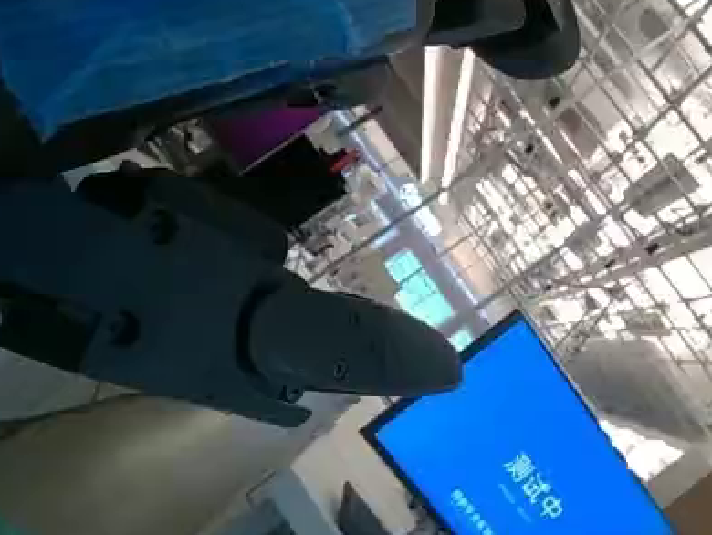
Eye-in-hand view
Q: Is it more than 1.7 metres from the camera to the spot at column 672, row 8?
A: yep
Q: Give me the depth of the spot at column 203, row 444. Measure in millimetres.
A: Looks like 2782 millimetres.
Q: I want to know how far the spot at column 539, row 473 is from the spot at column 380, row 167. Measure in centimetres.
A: Just about 478.9 centimetres.
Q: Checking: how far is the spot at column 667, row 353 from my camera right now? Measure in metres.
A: I'd estimate 5.751 metres.
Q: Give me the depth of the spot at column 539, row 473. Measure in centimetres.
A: Looks like 115.9 centimetres.
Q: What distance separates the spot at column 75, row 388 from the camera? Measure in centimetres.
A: Maybe 204.0 centimetres.
